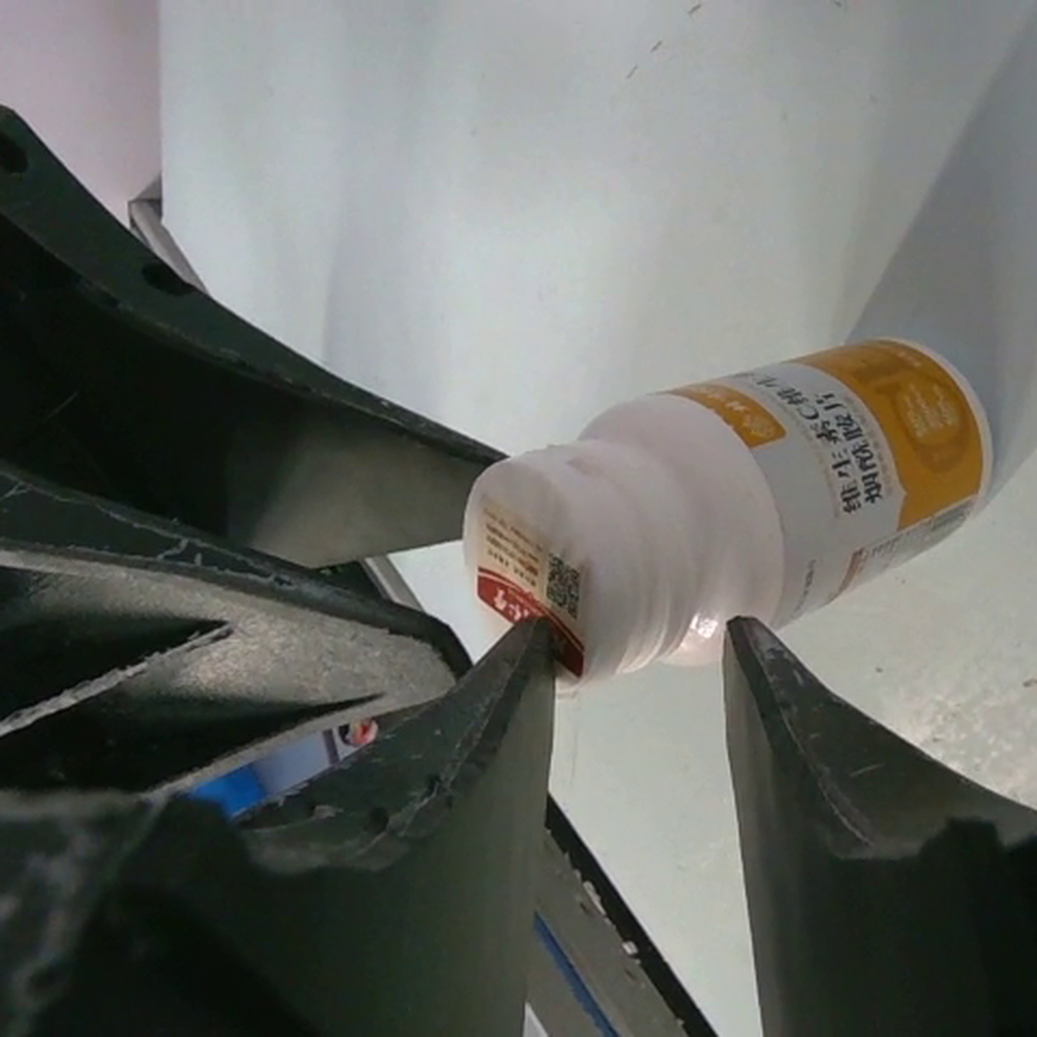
Range to the pill bottle, in m? Answer in a sentence. -> That's 0.154 m.
How wide is the pill bottle, for grasping purposes, in m? Tell me briefly. -> Something like 0.045 m.
